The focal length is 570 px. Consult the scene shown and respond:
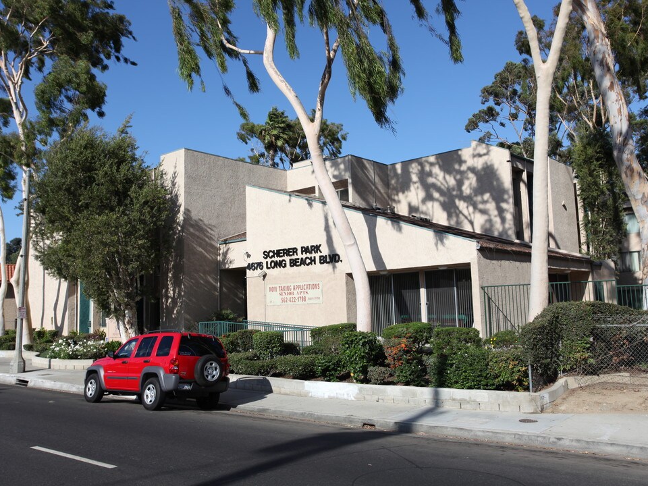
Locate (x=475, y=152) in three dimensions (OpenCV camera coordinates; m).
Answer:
(6.53, -3.88, 24.46)

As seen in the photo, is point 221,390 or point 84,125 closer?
point 221,390

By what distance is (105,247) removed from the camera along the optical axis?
72.4 feet

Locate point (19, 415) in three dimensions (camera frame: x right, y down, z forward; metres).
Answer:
(-6.19, 3.51, 11.60)

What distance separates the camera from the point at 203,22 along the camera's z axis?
19.7m

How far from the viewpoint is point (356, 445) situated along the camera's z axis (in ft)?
28.6

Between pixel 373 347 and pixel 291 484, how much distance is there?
294 inches

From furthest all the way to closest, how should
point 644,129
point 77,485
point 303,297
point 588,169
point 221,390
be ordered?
point 644,129 > point 588,169 > point 303,297 > point 221,390 > point 77,485

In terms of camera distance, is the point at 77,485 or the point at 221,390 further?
the point at 221,390

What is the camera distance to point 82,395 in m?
15.9

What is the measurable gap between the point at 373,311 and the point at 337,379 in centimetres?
619

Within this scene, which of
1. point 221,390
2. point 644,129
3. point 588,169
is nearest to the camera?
point 221,390

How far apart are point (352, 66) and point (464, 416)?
34.3 ft

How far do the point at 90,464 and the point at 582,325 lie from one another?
978cm

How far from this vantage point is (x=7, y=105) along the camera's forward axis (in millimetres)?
31407

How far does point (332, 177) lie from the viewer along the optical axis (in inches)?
1028

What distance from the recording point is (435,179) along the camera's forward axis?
26.0 meters

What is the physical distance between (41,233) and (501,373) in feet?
69.2

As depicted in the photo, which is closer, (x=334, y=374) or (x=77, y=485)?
(x=77, y=485)

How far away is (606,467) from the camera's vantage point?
7366mm

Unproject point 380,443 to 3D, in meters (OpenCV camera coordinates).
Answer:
(0.88, 3.15, 8.92)

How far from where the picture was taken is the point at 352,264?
1692cm

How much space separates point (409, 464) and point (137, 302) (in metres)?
22.5
